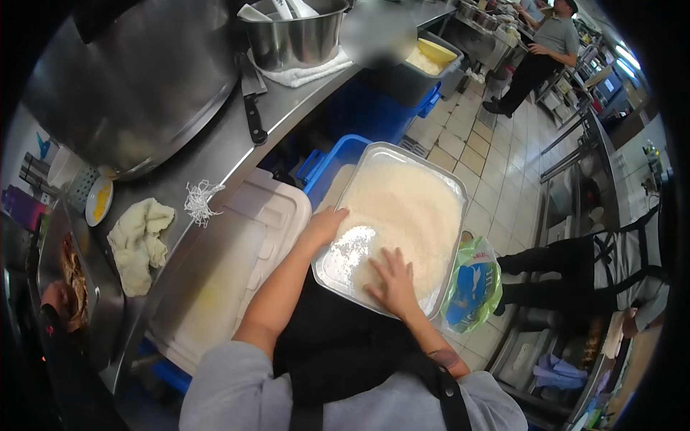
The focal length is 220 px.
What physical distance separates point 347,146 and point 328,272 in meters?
0.49

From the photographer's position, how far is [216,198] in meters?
0.28

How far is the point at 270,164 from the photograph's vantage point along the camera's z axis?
1070 millimetres

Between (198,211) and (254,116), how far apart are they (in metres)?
0.17

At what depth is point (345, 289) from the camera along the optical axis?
1.697 ft

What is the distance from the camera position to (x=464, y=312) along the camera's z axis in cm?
67.8

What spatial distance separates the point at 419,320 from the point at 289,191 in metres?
0.40

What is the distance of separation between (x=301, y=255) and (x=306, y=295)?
0.23 metres

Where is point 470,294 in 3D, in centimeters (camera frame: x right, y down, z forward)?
(51.2, 31.4, 75.2)

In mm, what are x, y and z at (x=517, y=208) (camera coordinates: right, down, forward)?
(1358, -70, 1353)

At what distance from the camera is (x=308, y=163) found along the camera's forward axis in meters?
0.65

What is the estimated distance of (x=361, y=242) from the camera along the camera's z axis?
0.56 metres

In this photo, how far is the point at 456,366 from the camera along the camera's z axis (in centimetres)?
33.7

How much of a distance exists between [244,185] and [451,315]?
79.4 cm

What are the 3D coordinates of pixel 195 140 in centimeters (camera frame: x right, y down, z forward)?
(-23.6, -12.4, 28.1)

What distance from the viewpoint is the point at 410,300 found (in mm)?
441

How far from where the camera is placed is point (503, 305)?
1.06m

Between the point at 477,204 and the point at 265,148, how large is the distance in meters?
1.40
